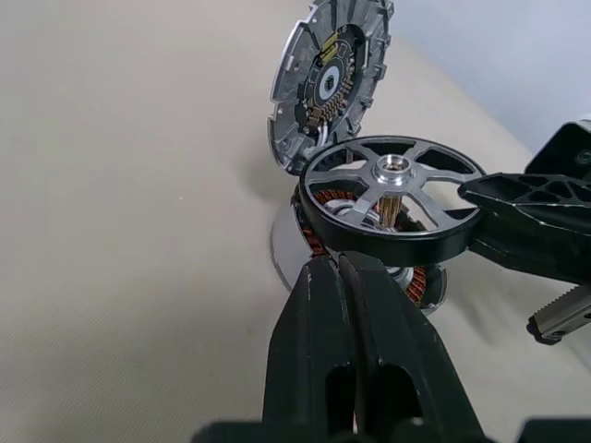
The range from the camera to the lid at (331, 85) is 0.17 metres.
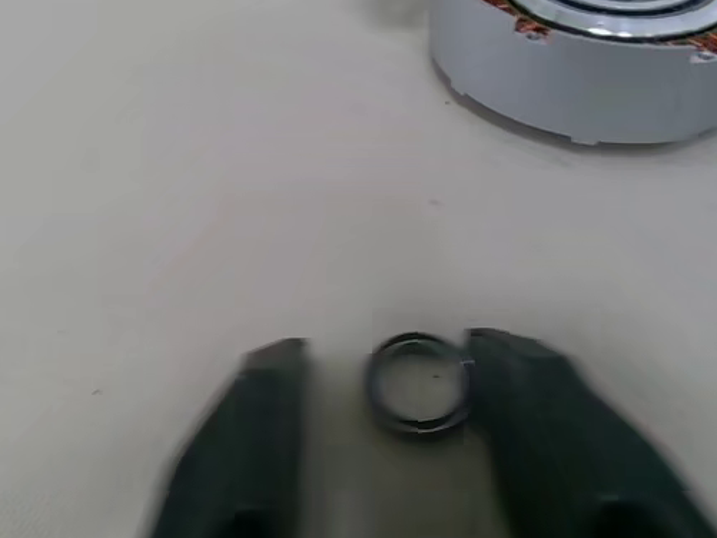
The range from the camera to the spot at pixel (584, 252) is 0.12 metres.
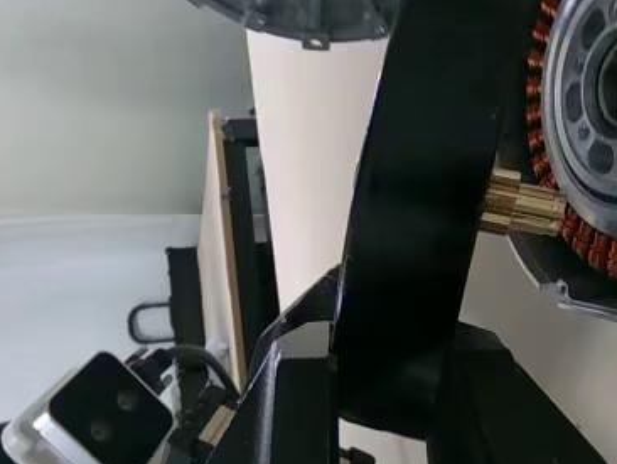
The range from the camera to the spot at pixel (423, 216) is 0.08 metres.
